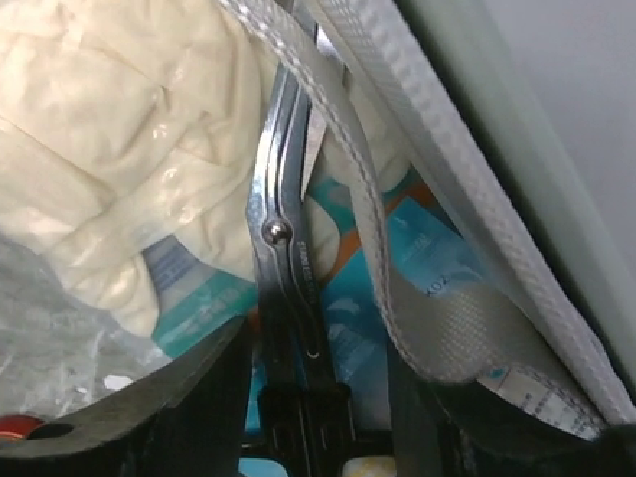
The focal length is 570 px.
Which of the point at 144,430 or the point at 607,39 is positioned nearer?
the point at 144,430

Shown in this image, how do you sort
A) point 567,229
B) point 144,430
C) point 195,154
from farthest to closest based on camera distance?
point 195,154, point 144,430, point 567,229

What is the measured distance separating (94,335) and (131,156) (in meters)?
0.053

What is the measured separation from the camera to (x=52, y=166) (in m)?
0.126

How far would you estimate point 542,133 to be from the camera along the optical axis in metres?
0.054

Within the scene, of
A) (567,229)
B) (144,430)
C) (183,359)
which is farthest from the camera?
(183,359)

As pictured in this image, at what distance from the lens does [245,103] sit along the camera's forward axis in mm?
127

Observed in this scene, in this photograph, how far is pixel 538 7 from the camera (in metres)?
0.119

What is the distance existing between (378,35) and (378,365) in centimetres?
11.5

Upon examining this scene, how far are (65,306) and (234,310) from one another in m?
0.044

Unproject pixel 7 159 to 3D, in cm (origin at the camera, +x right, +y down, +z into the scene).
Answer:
(-6.7, -1.7, 12.5)

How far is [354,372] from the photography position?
5.86 inches

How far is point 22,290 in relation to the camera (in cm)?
14.6

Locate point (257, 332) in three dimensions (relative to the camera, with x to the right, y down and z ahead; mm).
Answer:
(-16, 25, 148)

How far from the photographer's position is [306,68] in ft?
0.244

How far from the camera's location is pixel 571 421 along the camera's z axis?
154 millimetres

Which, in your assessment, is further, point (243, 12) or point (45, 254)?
point (45, 254)

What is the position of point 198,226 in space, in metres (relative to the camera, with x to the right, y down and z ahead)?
(-0.029, -0.003, 0.138)

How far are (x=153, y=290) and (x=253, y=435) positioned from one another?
0.161ft

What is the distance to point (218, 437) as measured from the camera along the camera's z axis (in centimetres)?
10.6

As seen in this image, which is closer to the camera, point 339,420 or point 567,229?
point 567,229

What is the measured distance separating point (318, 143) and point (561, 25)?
0.192ft

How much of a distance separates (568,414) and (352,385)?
62mm
